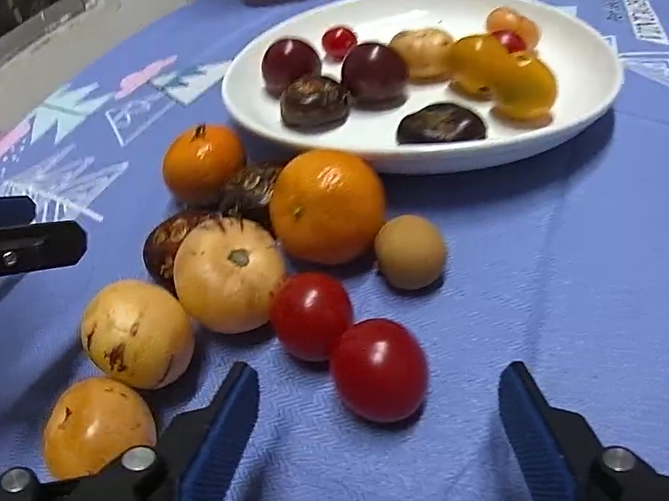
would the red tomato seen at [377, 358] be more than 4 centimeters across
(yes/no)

no

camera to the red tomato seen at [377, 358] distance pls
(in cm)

about 12.8 centimeters

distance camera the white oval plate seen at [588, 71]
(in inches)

about 9.9 inches

